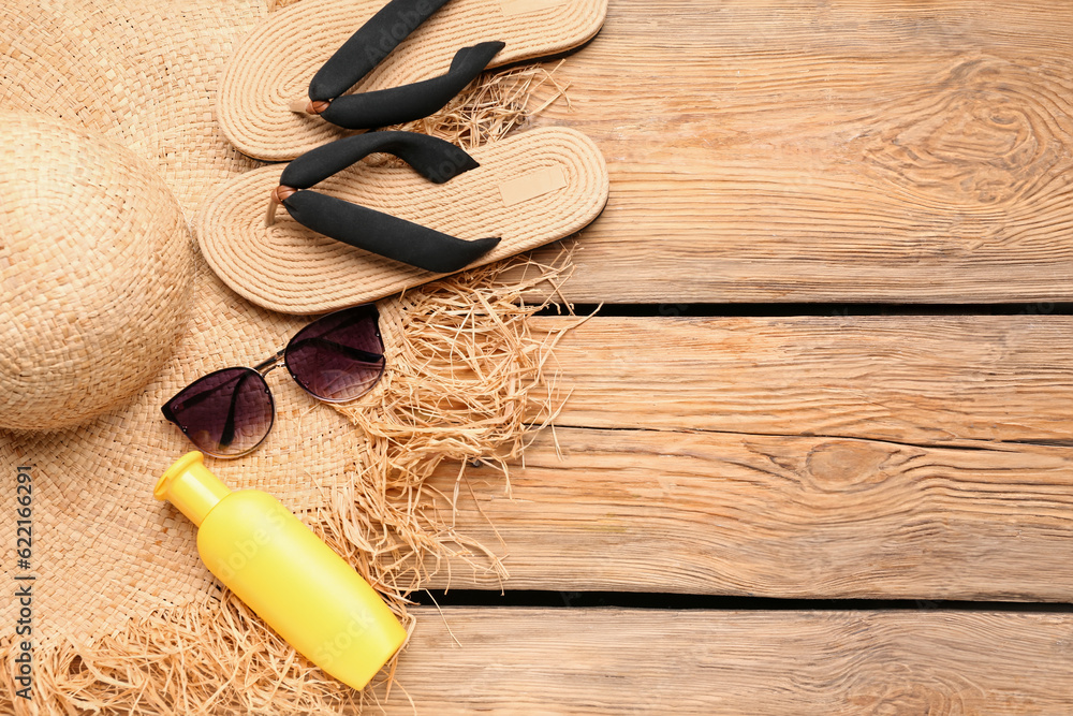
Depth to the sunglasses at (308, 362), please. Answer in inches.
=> About 20.4in.
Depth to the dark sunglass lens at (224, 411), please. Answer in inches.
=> About 20.3in.
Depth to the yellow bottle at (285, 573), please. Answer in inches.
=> About 19.3in.
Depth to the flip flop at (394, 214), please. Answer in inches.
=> About 20.7in.
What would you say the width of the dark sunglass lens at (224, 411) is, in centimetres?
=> About 6.7cm.
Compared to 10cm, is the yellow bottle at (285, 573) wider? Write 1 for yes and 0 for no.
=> 0
